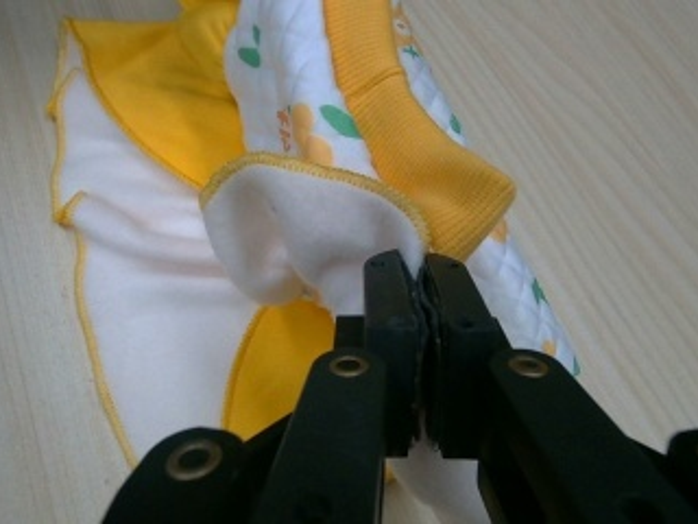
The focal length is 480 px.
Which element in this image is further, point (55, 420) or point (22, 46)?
point (22, 46)

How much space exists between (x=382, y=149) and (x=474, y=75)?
0.547 feet

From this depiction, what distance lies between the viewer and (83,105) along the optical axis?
8.52 inches

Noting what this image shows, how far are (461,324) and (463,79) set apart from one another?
0.204m

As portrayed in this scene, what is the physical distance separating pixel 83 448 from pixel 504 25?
0.284 m

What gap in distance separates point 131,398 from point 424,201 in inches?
5.44

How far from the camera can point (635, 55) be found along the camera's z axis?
0.265m

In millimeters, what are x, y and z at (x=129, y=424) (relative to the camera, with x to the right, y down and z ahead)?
(-78, 58, 173)

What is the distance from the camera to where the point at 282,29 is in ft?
0.413

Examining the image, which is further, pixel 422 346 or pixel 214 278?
pixel 214 278

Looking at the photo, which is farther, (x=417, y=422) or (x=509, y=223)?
(x=509, y=223)

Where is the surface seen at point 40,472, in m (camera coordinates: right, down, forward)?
(-0.105, 0.072, 0.165)

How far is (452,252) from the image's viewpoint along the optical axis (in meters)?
0.095

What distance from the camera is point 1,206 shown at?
0.648 ft

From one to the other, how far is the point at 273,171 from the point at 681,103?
0.266 metres

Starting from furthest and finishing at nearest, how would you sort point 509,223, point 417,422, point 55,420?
point 509,223 → point 55,420 → point 417,422

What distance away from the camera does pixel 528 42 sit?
259mm

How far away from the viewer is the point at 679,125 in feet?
0.818

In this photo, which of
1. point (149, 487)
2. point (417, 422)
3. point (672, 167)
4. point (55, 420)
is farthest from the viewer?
point (672, 167)

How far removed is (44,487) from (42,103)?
6.28 inches

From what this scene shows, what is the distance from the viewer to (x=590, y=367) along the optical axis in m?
0.196

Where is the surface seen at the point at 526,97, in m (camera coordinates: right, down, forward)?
(0.094, -0.087, 0.245)

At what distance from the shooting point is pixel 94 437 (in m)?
0.171
